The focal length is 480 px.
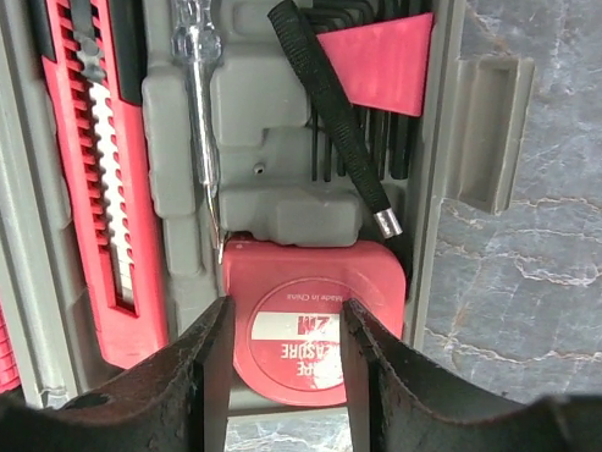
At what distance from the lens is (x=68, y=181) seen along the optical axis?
0.447ft

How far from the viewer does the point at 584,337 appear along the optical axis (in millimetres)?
209

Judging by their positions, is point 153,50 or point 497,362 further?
point 497,362

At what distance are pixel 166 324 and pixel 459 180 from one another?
0.106 meters

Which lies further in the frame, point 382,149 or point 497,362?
point 497,362

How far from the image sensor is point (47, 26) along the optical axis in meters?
0.121

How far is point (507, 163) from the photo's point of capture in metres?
0.130

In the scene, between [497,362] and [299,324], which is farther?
[497,362]

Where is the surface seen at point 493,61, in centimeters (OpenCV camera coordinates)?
(5.1, -4.3, 12.8)

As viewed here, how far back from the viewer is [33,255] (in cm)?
13.6

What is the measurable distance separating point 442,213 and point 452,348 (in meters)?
0.062

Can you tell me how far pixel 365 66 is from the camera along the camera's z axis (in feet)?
0.452

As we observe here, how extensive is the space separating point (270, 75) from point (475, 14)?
0.237 feet

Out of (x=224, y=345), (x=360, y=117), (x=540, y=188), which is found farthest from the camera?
(x=540, y=188)

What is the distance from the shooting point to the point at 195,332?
0.112m

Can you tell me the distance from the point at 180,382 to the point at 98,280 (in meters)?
0.077

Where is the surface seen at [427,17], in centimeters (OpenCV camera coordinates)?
(3.5, -5.8, 13.6)

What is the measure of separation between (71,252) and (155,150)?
41 millimetres

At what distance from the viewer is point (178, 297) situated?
0.160m

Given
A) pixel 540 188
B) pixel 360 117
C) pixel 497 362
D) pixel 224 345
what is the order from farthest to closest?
pixel 497 362 > pixel 540 188 > pixel 360 117 > pixel 224 345

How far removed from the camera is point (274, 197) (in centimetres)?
14.7

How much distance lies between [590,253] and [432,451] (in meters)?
0.175

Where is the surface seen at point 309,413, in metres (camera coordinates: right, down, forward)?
(0.004, 0.080, 0.200)
